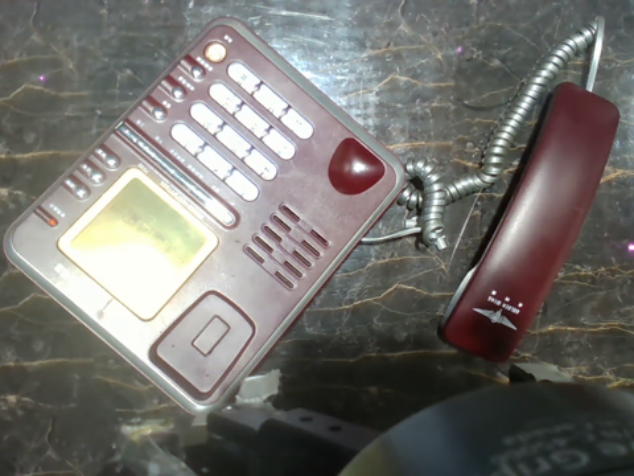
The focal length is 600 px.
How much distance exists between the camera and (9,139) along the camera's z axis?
1.357 feet

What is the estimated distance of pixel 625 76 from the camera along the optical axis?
43.2cm

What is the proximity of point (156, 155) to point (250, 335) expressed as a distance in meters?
0.127

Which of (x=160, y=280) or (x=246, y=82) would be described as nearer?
(x=160, y=280)

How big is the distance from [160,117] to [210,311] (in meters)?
0.127

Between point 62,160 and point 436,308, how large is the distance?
0.284 m

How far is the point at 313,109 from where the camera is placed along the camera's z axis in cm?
39.4

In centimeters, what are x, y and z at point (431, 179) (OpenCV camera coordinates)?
(7.4, -3.8, 39.5)

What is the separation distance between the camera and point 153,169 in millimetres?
370

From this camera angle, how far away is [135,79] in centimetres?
41.7

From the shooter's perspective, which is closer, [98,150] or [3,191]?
[98,150]

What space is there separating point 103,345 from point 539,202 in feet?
1.027

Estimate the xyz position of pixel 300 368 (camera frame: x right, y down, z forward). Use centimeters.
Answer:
(-1.2, 9.3, 42.6)

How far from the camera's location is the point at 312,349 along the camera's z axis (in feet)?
1.397

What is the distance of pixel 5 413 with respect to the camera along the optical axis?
418 mm

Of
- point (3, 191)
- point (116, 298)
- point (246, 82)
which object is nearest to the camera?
point (116, 298)

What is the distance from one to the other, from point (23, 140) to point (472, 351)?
341 millimetres

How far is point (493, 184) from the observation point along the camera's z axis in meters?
0.427

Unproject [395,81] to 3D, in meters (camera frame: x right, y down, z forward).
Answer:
(0.055, -0.110, 0.425)

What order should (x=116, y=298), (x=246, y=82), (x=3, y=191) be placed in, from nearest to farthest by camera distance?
(x=116, y=298)
(x=246, y=82)
(x=3, y=191)

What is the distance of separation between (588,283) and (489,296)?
88 mm

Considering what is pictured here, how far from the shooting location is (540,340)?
17.04 inches

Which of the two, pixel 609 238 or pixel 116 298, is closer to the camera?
pixel 116 298
